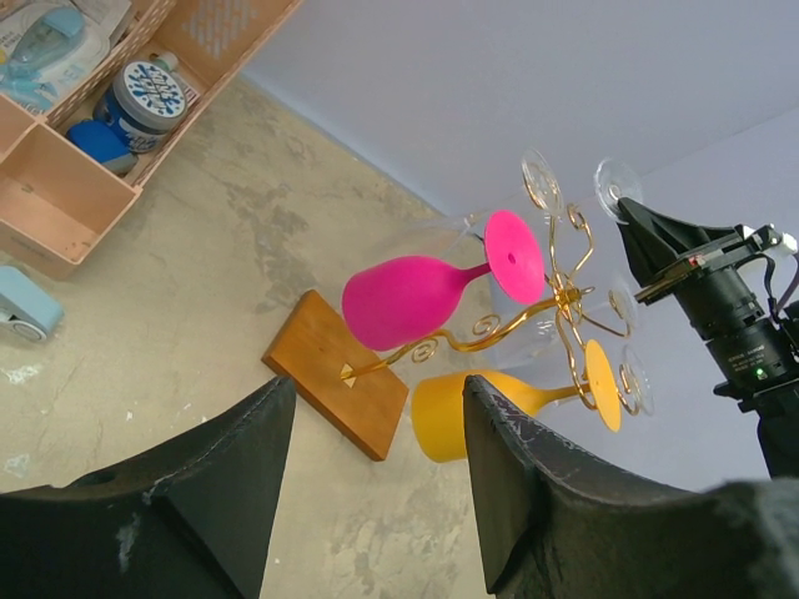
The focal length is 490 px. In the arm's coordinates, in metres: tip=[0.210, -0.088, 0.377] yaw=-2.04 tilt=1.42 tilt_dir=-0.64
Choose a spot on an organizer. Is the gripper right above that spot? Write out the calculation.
Organizer: pixel (63, 202)
Where the gripper would land: (21, 498)
Offset right in the picture: about -0.054 m (measured in the arm's xy plane; from this camera angle, the point appears right of the landing spot)
Offset up in the picture: about 0.239 m
Picture right, in the arm's axes = (cos(yaw), sin(yaw)) = (cos(-2.04), sin(-2.04)) = (-0.452, -0.892)
Picture up, in the arm's axes = (-sin(yaw), cos(yaw)) = (0.892, -0.452)
Move = offset right * picture right + offset up * picture up = -0.054 * (-0.452, -0.892) + 0.239 * (0.892, -0.452) = (0.238, -0.060) m
Goal = tip + move = (0.210, -0.088) + (0.238, -0.060) = (0.448, -0.148) m
Distance to move = sqrt(0.238^2 + (-0.060)^2) = 0.245 m
Lined up (within 0.02 m)? 0.245 >= 0.02, so no
